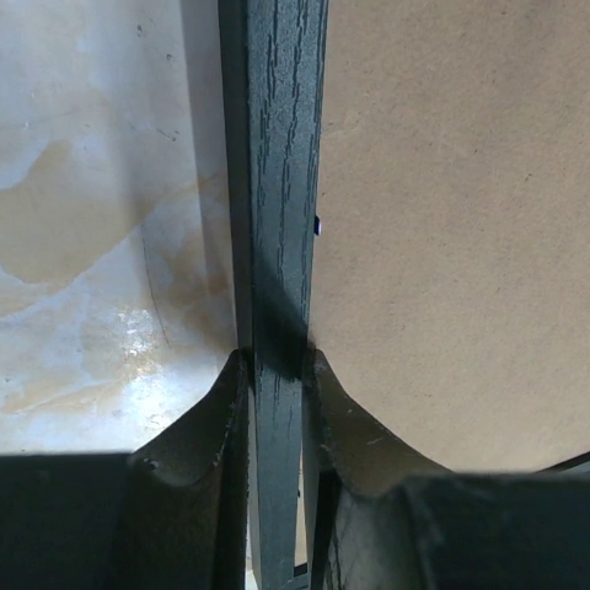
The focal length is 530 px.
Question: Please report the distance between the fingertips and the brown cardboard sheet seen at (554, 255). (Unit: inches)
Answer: 3.7in

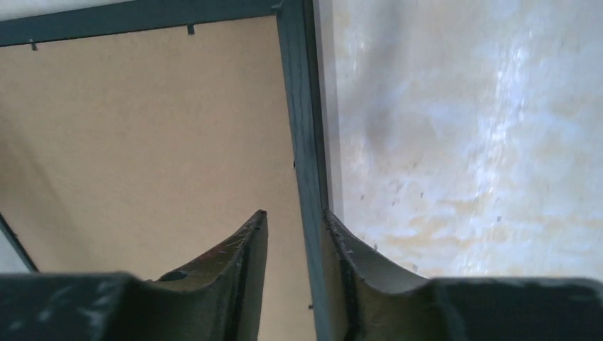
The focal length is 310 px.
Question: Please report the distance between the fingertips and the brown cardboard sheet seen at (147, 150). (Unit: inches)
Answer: 6.0in

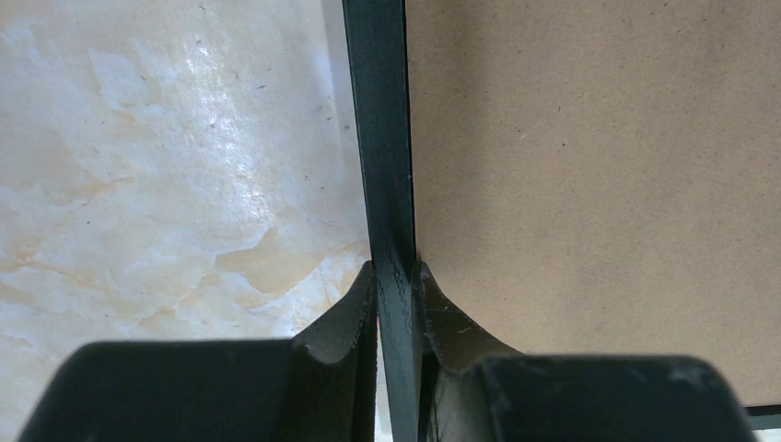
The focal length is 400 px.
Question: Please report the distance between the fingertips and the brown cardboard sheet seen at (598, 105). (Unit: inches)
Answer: 3.5in

